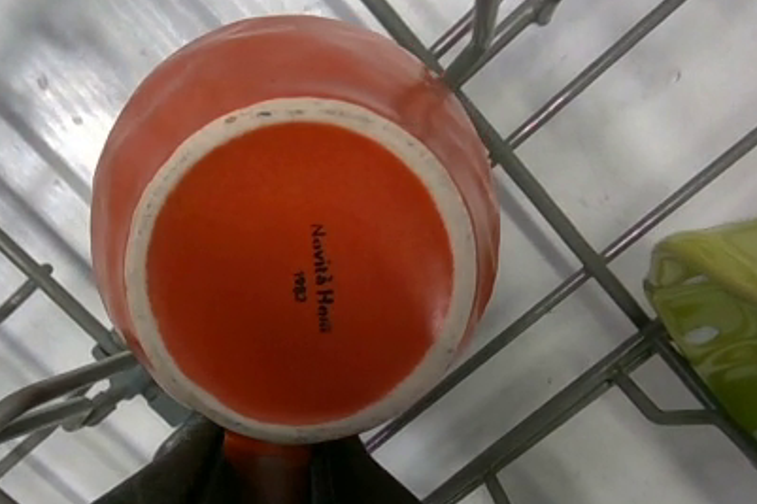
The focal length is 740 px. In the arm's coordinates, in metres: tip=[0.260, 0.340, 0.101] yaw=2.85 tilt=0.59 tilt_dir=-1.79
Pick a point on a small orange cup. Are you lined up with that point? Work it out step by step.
Small orange cup: pixel (295, 214)
Spot straight below the gripper: (276, 406)
Gap right in the picture ≈ 0.008 m
Gap up in the picture ≈ 0.048 m
Picture right, in the arm's axes = (cos(yaw), sin(yaw)) = (cos(2.85), sin(2.85)) = (-0.958, 0.287)
Picture up, in the arm's axes = (-sin(yaw), cos(yaw)) = (-0.287, -0.958)
Move = gap right × picture right + gap up × picture up = 0.008 × (-0.958, 0.287) + 0.048 × (-0.287, -0.958) = (-0.021, -0.044) m
Goal = tip + move = (0.260, 0.340) + (-0.021, -0.044) = (0.239, 0.296) m
Distance to move = √((-0.021)² + (-0.044)²) = 0.049 m
Lined up (within 0.02 m)? 0.049 ≥ 0.02, so no
